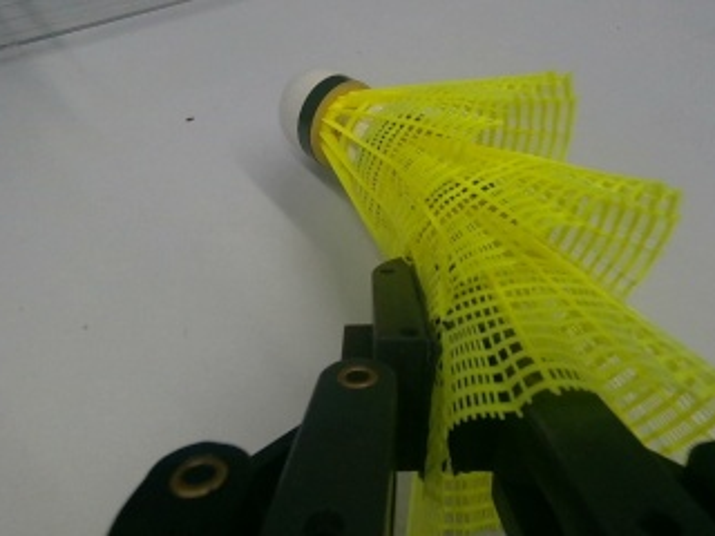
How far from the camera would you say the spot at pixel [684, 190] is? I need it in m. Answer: about 0.169 meters
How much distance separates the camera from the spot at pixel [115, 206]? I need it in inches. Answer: about 6.0 inches
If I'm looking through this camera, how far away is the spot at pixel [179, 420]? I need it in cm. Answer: about 11.6 centimeters
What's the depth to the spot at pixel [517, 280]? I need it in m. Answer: about 0.082 meters
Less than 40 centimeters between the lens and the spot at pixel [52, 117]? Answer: yep
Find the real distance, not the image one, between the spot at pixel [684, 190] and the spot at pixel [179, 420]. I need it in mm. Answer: about 180 millimeters
